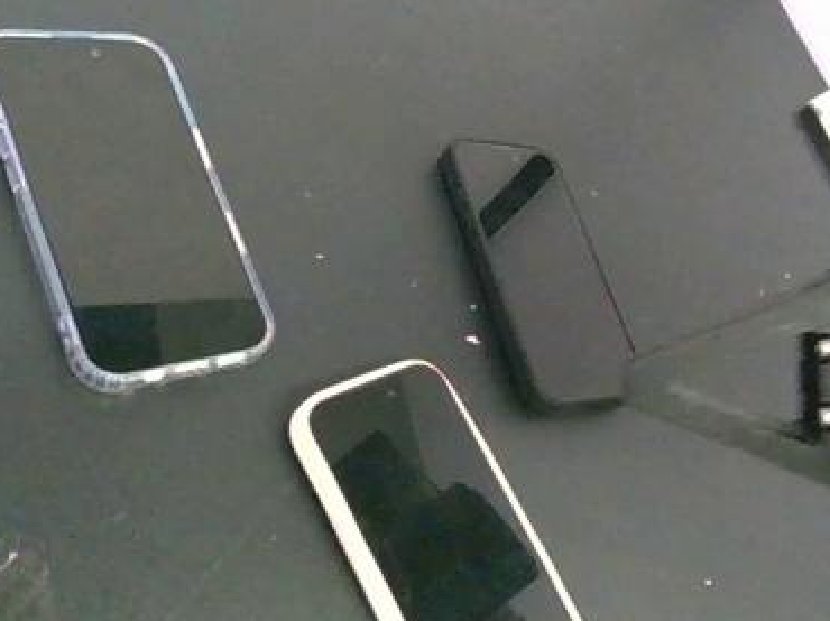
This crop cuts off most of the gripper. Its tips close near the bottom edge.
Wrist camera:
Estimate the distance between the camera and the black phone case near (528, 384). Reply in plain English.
The black phone case near (528, 384) sits about 39.8 cm away.
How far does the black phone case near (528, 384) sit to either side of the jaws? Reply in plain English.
Something like 2.7 cm to the right.
